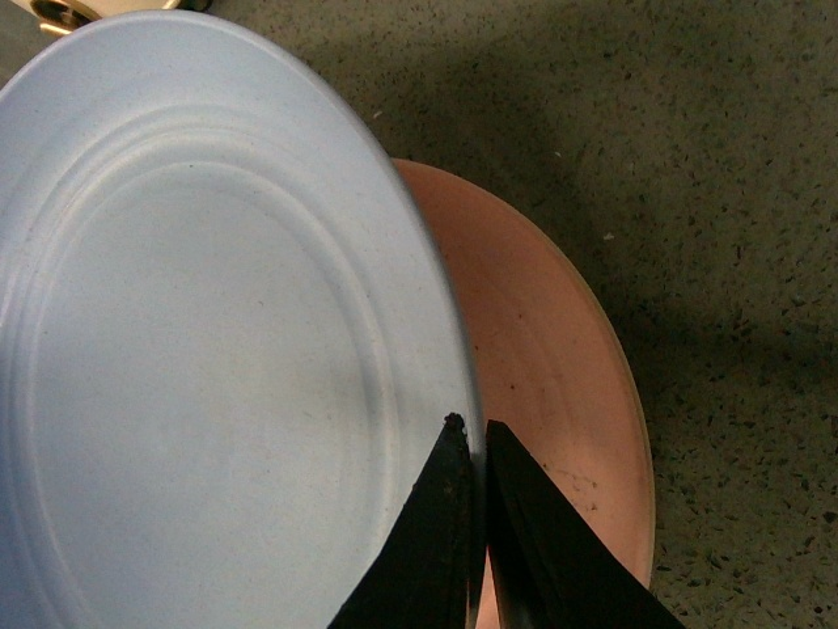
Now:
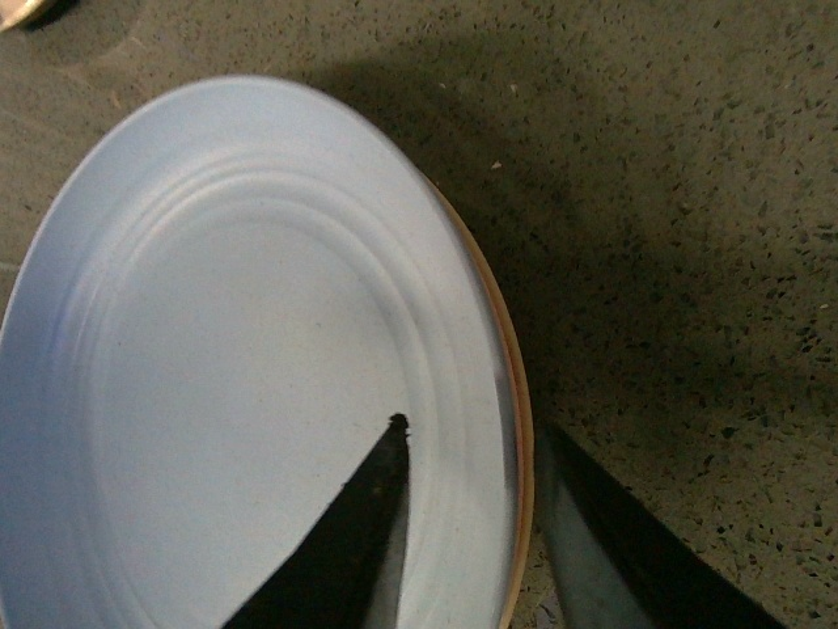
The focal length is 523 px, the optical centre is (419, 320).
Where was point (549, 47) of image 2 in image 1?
[668, 133]
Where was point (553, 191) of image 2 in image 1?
[664, 269]
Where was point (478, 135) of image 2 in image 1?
[592, 206]
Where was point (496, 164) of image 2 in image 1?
[609, 236]
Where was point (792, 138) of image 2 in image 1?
out of view
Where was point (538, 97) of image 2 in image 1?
[655, 178]
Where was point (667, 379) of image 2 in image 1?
[769, 458]
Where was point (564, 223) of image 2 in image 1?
[675, 300]
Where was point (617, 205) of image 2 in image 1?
[729, 289]
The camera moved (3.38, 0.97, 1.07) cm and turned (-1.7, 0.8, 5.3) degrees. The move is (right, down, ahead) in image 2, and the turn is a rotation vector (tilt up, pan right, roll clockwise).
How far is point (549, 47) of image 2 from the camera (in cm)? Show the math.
In image 1: (668, 133)
Lens distortion: small
With the camera's turn undone = (668, 133) rotated by (1.7, -0.8, -5.3) degrees = (643, 94)
Parallax in x = 643 - 549 = 94 px
Pixels from centre = 643 - 419 = 224 px
Depth = (focal length × move right - pixels from centre × move ahead) / parallax = (523 × 3.38 - 224 × 1.07) / 94 = (1767.74 - 239.68) / 94 = 1528.06 / 94 = 16.3 cm
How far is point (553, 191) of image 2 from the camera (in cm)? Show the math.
In image 1: (664, 269)
Lens distortion: small
With the camera's turn undone = (664, 269) rotated by (1.7, -0.8, -5.3) degrees = (650, 232)
Parallax in x = 650 - 553 = 97 px
Pixels from centre = 650 - 419 = 231 px
Depth = (focal length × move right - pixels from centre × move ahead) / parallax = (523 × 3.38 - 231 × 1.07) / 97 = (1767.74 - 247.17) / 97 = 1520.57 / 97 = 15.7 cm
